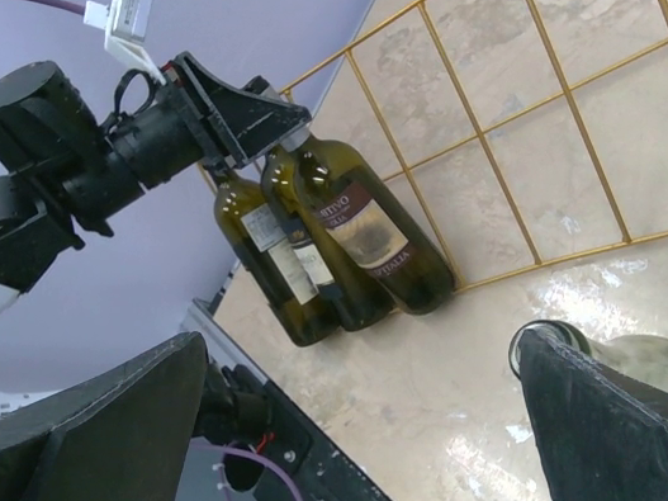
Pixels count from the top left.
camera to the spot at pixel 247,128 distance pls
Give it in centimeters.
47.5 cm

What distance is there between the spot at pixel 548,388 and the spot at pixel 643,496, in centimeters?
4.2 cm

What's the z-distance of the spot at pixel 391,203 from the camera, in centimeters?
54.7 cm

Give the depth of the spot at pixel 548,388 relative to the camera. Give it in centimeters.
12.2 cm

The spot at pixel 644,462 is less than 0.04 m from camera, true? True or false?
False

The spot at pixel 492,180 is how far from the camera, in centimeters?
62.8 cm

